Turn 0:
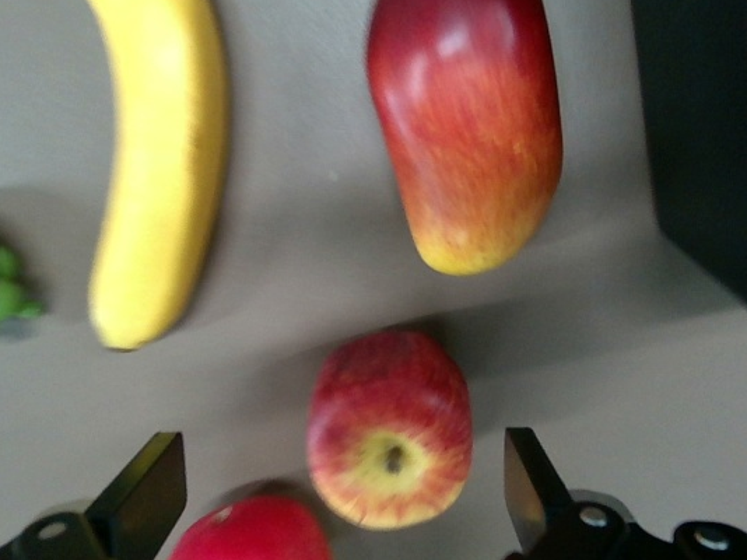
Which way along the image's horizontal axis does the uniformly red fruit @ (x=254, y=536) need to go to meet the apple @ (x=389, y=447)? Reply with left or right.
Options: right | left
right

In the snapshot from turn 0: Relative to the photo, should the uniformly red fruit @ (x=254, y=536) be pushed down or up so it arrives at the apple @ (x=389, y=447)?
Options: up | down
up

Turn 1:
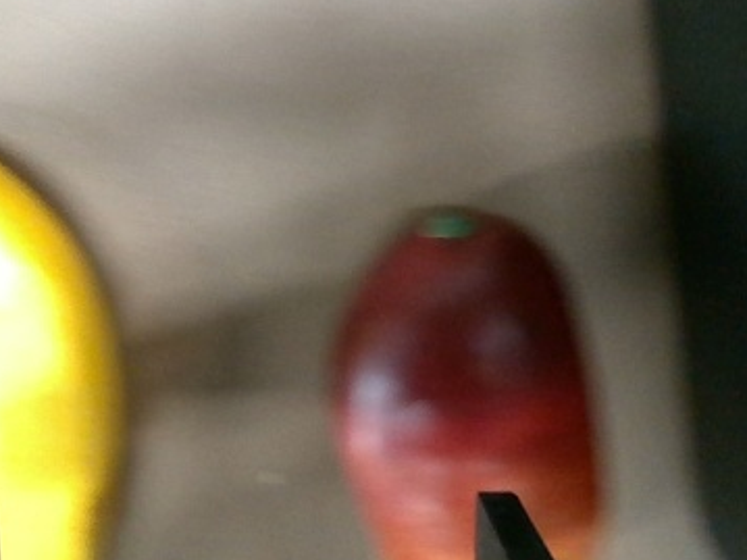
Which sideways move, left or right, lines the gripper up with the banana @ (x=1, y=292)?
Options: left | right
left

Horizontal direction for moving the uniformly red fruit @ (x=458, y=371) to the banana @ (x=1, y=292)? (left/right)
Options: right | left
left

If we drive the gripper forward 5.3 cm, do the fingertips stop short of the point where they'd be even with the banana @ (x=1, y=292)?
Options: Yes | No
No

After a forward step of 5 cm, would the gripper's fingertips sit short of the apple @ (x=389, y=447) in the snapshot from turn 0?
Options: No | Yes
No

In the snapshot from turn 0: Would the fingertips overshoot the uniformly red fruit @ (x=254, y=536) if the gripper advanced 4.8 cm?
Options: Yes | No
No

